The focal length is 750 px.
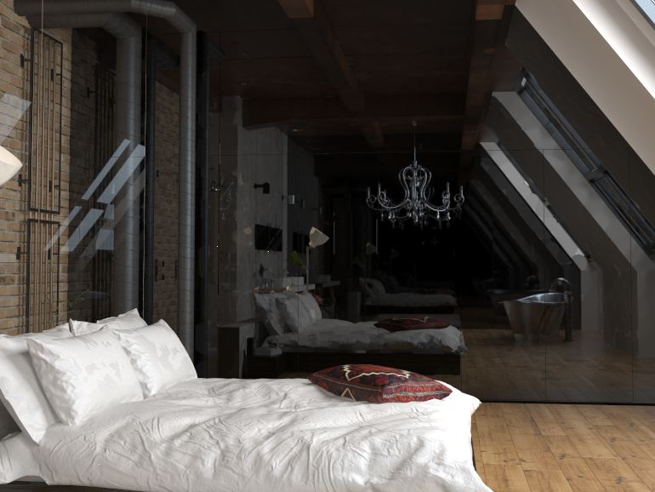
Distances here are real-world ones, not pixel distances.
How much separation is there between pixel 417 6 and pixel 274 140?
1.61 meters

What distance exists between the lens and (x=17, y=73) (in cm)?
390

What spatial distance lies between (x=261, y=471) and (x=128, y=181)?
9.36ft

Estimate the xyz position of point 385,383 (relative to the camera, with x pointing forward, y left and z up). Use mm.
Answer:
(3727, -289, -678)

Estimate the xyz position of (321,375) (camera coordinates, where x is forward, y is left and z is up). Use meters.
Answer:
(4.17, 0.03, -0.71)

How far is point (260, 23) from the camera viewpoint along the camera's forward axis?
20.8 ft

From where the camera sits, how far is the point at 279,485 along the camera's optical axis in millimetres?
2911

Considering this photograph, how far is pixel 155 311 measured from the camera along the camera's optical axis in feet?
21.0

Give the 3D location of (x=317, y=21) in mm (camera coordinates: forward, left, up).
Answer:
(6254, 80, 1865)

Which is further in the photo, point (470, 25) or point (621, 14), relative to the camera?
point (470, 25)

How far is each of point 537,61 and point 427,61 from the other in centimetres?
88

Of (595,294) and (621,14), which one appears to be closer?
(621,14)

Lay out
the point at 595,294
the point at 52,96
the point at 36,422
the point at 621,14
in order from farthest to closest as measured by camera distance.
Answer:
the point at 595,294 > the point at 621,14 > the point at 52,96 > the point at 36,422

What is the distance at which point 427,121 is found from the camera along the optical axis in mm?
6086

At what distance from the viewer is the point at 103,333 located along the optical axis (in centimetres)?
377

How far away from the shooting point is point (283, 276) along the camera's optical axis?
20.5ft

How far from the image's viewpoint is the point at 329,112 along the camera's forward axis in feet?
20.4

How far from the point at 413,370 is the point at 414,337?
265 mm

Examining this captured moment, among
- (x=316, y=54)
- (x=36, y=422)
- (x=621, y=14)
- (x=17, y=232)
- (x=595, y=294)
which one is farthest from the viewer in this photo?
(x=316, y=54)

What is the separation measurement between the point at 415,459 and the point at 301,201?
3605mm

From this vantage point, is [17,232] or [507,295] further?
[507,295]

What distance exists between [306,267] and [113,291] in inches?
68.0

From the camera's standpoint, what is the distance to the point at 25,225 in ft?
13.0
